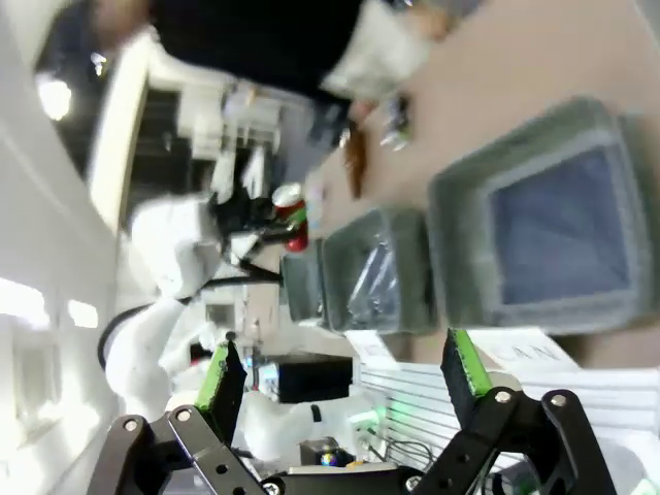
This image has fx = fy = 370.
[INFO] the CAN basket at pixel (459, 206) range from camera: 526 millimeters
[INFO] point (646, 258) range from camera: 249 millimeters
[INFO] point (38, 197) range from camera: 2430 millimeters
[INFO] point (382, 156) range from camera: 833 millimeters
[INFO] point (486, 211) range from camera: 520 millimeters
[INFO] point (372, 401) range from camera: 1066 millimeters
